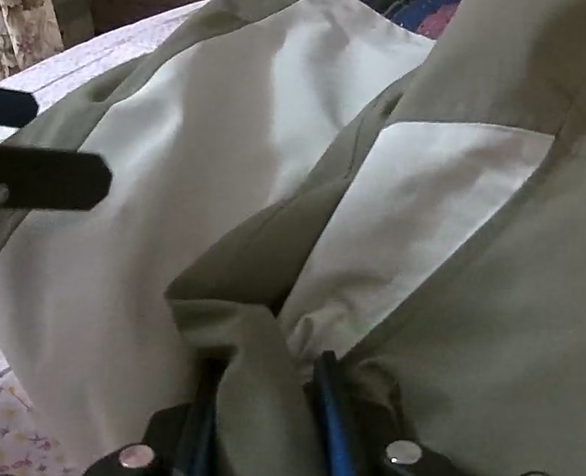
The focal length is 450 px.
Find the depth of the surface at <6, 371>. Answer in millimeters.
Its depth is about 152 mm.
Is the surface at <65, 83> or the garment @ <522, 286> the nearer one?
The garment @ <522, 286> is closest.
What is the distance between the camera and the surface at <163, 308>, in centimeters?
Roughly 11.8 cm.
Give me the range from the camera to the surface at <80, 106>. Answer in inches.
The camera is 6.4 in from the surface at <80, 106>.
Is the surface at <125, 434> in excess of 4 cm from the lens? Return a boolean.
true
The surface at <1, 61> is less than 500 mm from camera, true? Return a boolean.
false
